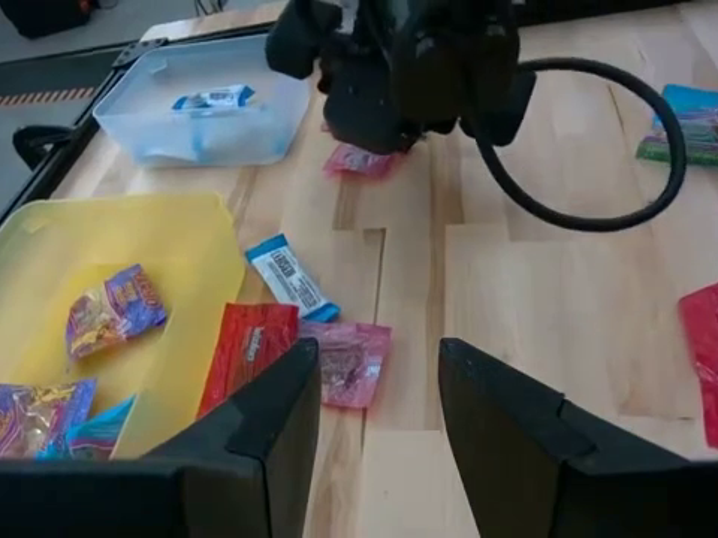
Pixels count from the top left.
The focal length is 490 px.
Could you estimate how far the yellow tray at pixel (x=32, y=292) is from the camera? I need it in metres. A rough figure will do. ~0.38 metres
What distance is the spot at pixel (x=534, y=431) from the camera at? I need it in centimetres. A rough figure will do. ~7 centimetres
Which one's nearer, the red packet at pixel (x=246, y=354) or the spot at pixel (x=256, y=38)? the red packet at pixel (x=246, y=354)
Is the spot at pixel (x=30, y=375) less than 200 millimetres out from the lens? nope
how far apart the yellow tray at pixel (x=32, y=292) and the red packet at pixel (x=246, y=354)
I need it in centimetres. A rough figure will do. ~21 centimetres
